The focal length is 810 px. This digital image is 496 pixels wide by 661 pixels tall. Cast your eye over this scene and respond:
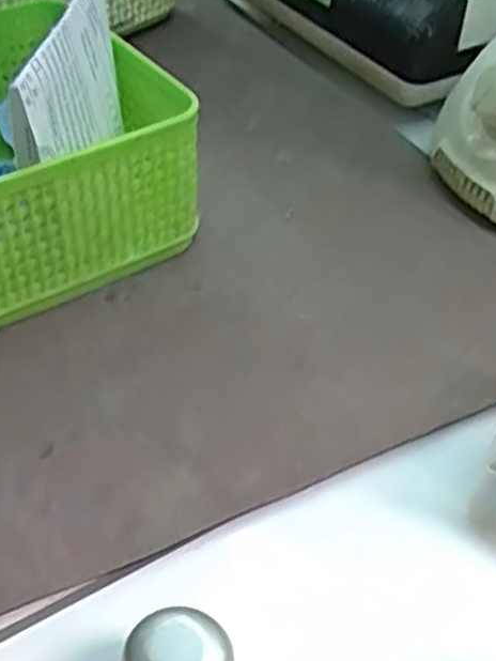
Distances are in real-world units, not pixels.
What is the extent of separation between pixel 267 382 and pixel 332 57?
0.256 metres

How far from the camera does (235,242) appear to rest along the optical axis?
365 millimetres

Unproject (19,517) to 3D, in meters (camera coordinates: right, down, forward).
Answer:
(-0.076, 0.062, 0.259)

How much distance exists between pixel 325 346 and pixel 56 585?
5.60 inches

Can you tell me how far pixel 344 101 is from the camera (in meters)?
0.463

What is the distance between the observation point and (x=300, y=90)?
0.472 m

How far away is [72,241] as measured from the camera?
322mm

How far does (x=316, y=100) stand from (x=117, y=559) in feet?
0.995

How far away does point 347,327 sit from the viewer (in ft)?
1.086

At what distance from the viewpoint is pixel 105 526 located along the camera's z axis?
0.842ft

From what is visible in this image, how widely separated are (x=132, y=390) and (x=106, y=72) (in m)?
0.137

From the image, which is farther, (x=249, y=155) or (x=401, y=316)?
(x=249, y=155)

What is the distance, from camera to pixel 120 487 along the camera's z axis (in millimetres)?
269

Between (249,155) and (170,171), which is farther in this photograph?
(249,155)

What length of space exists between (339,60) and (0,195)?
26.4 centimetres

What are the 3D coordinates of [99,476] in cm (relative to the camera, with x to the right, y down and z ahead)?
(-5.1, 5.0, 27.2)

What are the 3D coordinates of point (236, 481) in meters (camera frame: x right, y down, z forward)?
(-0.004, 0.052, 0.274)

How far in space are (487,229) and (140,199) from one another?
6.43 inches

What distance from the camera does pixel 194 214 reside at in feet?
1.178

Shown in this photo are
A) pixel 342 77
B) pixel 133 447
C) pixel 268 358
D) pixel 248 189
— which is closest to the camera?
pixel 133 447

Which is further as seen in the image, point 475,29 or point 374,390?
point 475,29

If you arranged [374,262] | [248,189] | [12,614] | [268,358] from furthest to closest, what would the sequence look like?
[248,189] > [374,262] > [268,358] > [12,614]

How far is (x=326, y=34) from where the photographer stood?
0.486 metres
